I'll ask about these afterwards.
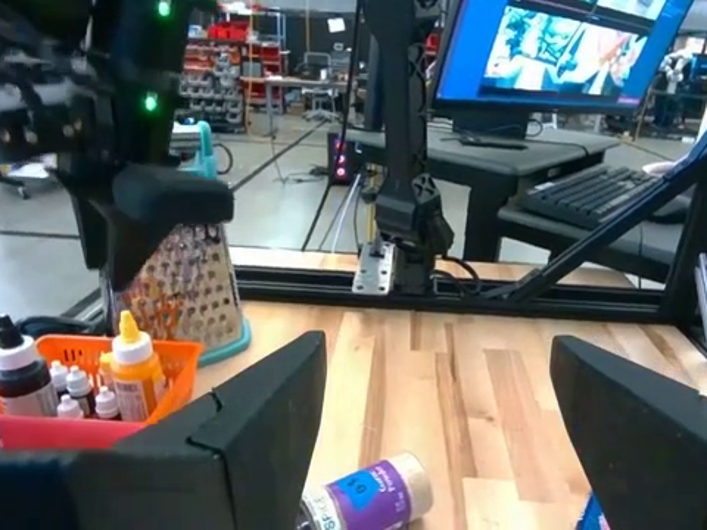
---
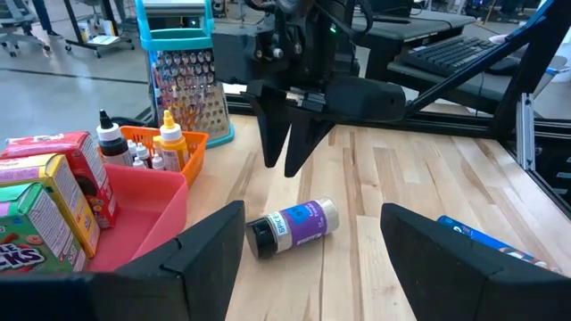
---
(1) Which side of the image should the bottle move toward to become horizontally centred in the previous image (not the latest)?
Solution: Right.
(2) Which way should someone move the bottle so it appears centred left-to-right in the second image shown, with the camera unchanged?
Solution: Right.
